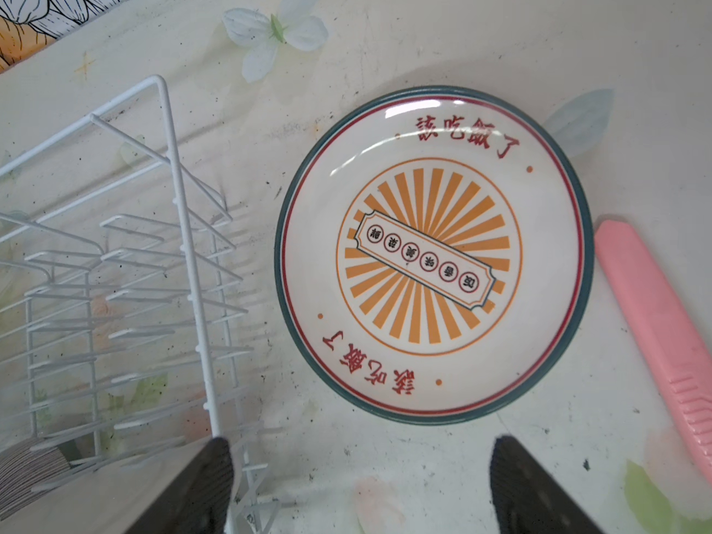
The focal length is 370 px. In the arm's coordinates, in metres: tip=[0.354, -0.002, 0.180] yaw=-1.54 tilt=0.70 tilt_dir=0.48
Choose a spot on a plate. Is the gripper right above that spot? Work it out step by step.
Plate: at (435, 254)
Spot straight below the gripper: (438, 367)
Gap right in the picture: about 0.000 m
Gap up in the picture: about 0.067 m
Picture right, in the arm's axes = (cos(yaw), sin(yaw)) = (cos(-1.54), sin(-1.54)) = (0.031, -1.000)
Picture up, in the arm's axes = (-sin(yaw), cos(yaw)) = (1.000, 0.031)
Move = gap right * picture right + gap up * picture up = 0.000 * (0.031, -1.000) + 0.067 * (1.000, 0.031) = (0.067, 0.002) m
New position = tip + move = (0.354, -0.002) + (0.067, 0.002) = (0.421, 0.000) m
Length of the move = sqrt(0.067^2 + 0.002^2) = 0.067 m
Lined up (within 0.02 m)? 0.067 >= 0.02, so no
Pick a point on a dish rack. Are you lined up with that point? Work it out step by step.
Dish rack: at (114, 366)
Spot straight below the gripper: (438, 367)
Gap right in the picture: about -0.307 m
Gap up in the picture: about -0.015 m
Picture right, in the arm's axes = (cos(yaw), sin(yaw)) = (cos(-1.54), sin(-1.54)) = (0.031, -1.000)
Picture up, in the arm's axes = (-sin(yaw), cos(yaw)) = (1.000, 0.031)
Move = gap right * picture right + gap up * picture up = -0.307 * (0.031, -1.000) + (-0.015) * (1.000, 0.031) = (-0.025, 0.307) m
New position = tip + move = (0.354, -0.002) + (-0.025, 0.307) = (0.329, 0.305) m
Length of the move = sqrt((-0.025)^2 + 0.307^2) = 0.308 m
Lined up (within 0.02 m)? 0.308 >= 0.02, so no
